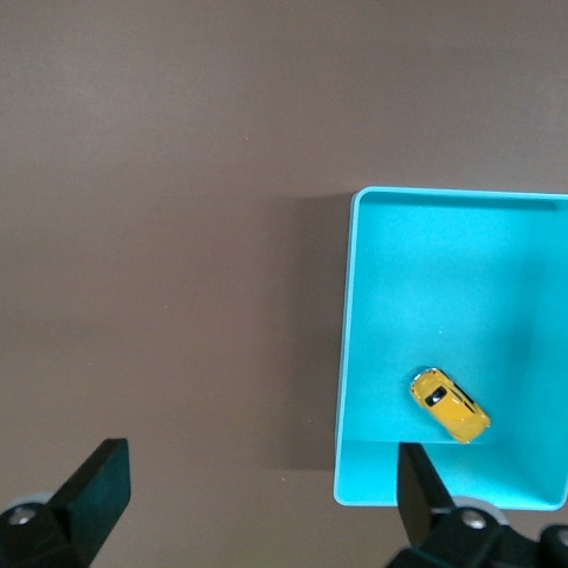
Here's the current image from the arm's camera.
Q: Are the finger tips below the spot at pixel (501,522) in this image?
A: no
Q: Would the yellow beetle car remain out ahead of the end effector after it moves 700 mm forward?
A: no
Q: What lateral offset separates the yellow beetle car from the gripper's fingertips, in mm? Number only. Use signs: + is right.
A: 166
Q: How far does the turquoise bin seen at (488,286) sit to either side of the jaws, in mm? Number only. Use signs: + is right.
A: 226
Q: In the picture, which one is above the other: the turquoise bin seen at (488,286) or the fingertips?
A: the turquoise bin seen at (488,286)
